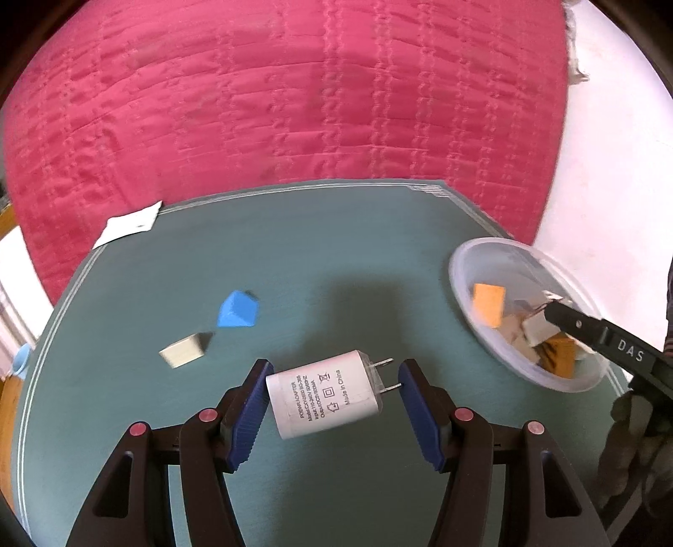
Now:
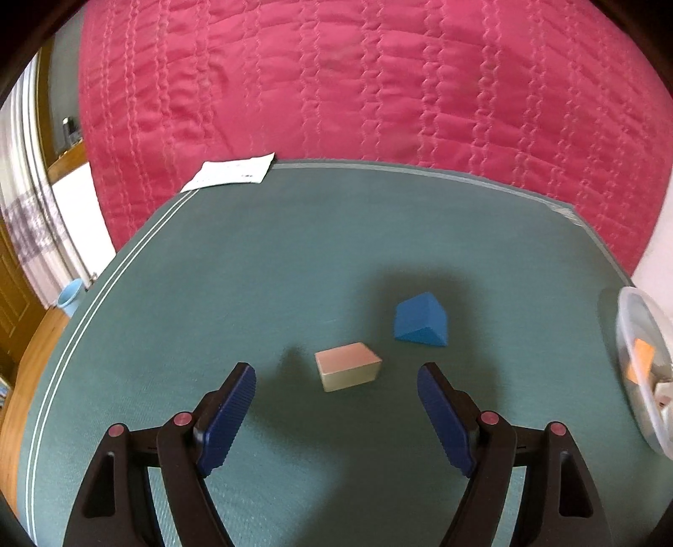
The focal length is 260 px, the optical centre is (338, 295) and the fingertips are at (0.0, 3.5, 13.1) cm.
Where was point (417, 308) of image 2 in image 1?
[230, 303]
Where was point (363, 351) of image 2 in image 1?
[192, 340]
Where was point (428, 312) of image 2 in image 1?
[235, 305]
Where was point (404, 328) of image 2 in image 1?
[224, 318]
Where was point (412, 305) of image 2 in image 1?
[228, 302]
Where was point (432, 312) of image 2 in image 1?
[238, 304]
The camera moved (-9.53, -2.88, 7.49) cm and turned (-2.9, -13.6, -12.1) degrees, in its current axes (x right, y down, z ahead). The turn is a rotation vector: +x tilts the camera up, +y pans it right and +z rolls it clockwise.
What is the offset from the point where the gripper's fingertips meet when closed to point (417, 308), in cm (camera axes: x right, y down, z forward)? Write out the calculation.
Match in image 1: (230, 303)
Lens distortion: too large to triangulate
Depth ≈ 16.7 cm
Right of the camera ≈ 5.3 cm
Down from the camera ≈ 0.9 cm
Offset = (right, down, depth) - fingertips = (5.3, 0.9, 16.7) - (0.0, 3.5, 13.1) = (5.3, -2.6, 3.6) cm
Between the fingers? no
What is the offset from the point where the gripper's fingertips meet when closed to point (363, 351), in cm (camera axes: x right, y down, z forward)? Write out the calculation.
Match in image 1: (192, 340)
Lens distortion: too large to triangulate
Depth ≈ 14.5 cm
Right of the camera = (x - centre x) × depth / focal length = (363 - 338) × 14.5 / 260 = 1.4 cm
Down from the camera = (y - centre y) × depth / focal length = (351 - 295) × 14.5 / 260 = 3.1 cm
Offset = (right, down, depth) - fingertips = (1.4, 3.1, 14.5) - (0.0, 3.5, 13.1) = (1.4, -0.4, 1.4) cm
Between the fingers? maybe
